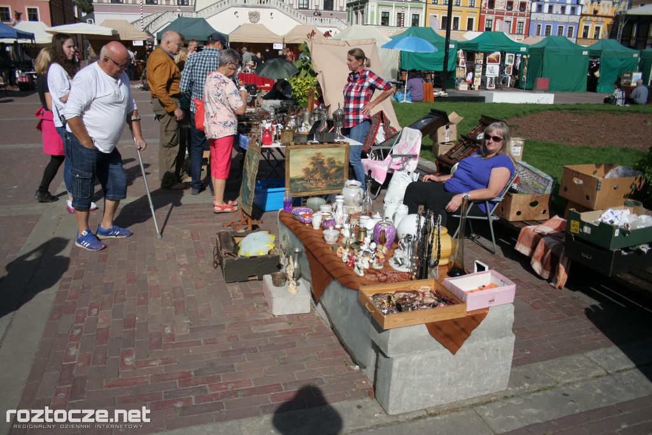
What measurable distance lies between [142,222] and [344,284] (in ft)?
12.1

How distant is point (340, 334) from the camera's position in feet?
12.1

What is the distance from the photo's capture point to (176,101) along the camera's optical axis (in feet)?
23.6

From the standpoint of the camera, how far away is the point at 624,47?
3109 cm

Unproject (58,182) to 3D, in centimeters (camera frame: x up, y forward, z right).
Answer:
(55, 779, -428)

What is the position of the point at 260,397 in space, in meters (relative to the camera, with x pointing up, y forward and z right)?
(-1.15, 3.13, -0.42)

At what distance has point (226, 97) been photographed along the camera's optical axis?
5.91 metres

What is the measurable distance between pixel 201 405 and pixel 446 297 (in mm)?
1682

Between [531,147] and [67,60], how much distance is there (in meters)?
9.41

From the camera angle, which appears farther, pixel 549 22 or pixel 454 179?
pixel 549 22

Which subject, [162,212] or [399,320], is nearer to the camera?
[399,320]

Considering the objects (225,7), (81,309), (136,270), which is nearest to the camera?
(81,309)

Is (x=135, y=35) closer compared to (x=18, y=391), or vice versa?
(x=18, y=391)

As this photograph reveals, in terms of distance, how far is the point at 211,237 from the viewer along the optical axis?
226 inches

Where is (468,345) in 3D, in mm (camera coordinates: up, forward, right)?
(-804, 3070, 896)

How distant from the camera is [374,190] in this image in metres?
7.98

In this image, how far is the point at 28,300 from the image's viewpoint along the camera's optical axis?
4.24m

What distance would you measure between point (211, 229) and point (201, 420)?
3.32 metres

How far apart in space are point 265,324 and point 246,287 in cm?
73

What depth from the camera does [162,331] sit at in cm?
384

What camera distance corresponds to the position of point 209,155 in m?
8.36

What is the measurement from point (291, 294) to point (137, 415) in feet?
5.10

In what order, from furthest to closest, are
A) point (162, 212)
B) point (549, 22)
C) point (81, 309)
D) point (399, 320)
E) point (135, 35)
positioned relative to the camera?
point (549, 22) > point (135, 35) > point (162, 212) > point (81, 309) > point (399, 320)
